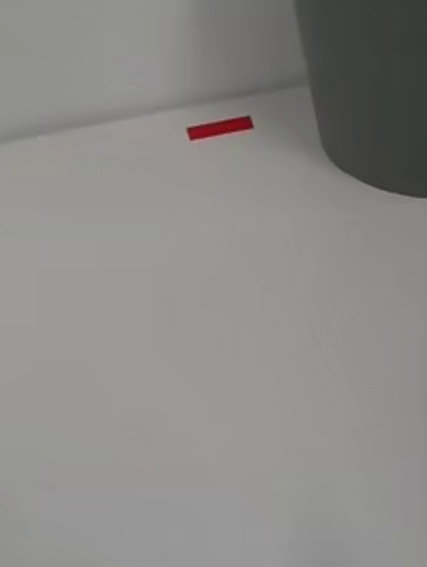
the surface at (175, 193)/the surface at (260, 286) closer to camera: surface at (260, 286)
the surface at (110, 291) / the surface at (262, 126) distance (inches): 6.9
the surface at (262, 126) depth (inches): 19.5
the surface at (36, 206) camera distance (inches): 18.4
the surface at (123, 30) distance to camera (inches): 19.2
estimated depth of the surface at (110, 291) (inches): 15.6
the surface at (245, 149) depth value (inches): 18.9
distance from the surface at (175, 193) to the surface at (260, 286) (inches): 4.1
